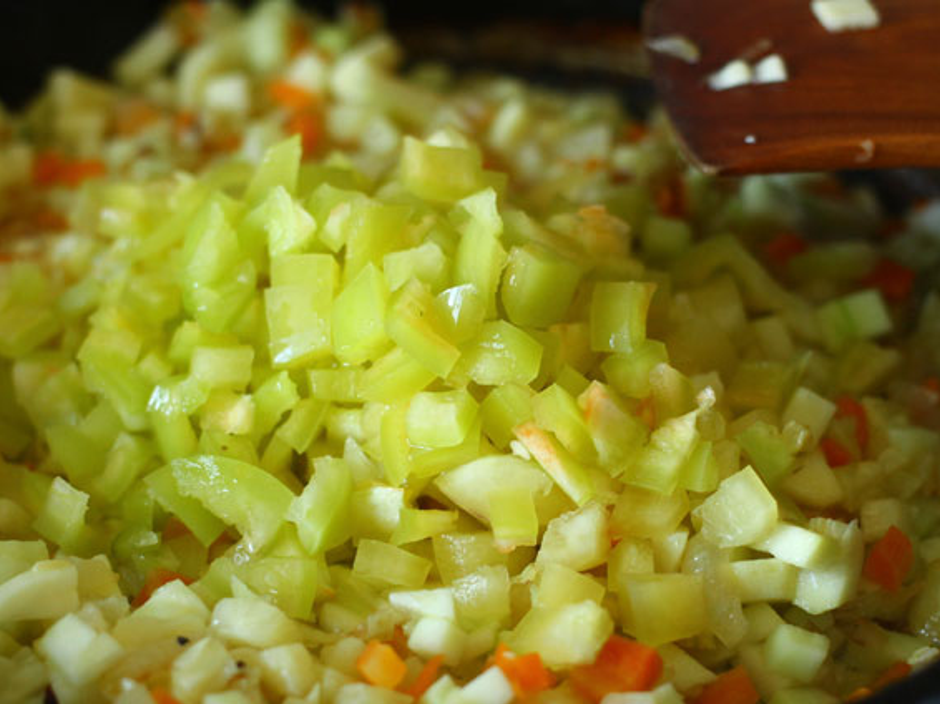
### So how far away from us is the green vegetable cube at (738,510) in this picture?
30.8 cm

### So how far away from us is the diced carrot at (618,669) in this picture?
29.1 cm

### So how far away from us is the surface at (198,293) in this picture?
33.6 cm

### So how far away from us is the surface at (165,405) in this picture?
32.9 cm

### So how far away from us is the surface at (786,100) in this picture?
35.7 cm

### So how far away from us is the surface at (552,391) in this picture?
31.2 cm

